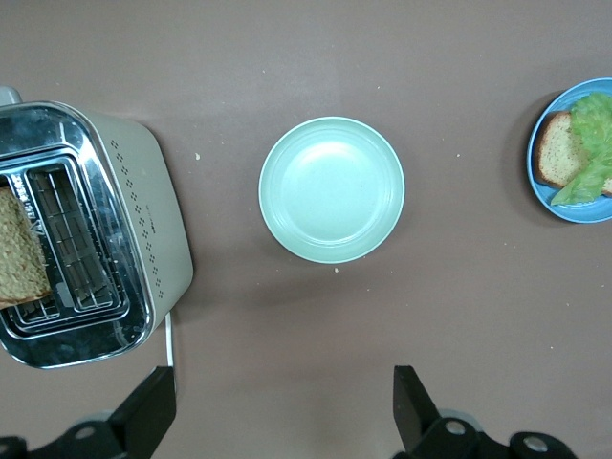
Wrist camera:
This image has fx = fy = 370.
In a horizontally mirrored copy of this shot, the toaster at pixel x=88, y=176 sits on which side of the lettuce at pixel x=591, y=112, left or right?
Right
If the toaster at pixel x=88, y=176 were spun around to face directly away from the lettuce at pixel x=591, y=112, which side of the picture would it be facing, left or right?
Left
